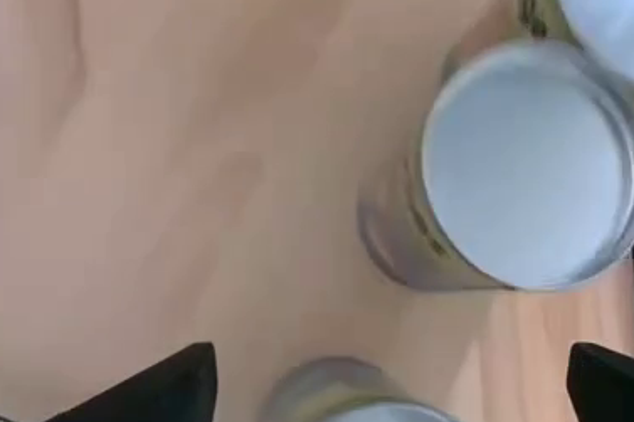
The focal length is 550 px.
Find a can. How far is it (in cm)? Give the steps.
Pixel: (508, 207)
Edges: (427, 116), (608, 267)
Span in the image = √((608 − 427)² + (267 − 116)²) = 236 px
Actual span ≈ 6.8 cm
Distance = focal length × actual span ÷ span in the image = 550 × 6.8 ÷ 236 = 15.8 cm
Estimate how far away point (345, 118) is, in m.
0.273
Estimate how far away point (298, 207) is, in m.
0.270
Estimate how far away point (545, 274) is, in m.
0.154
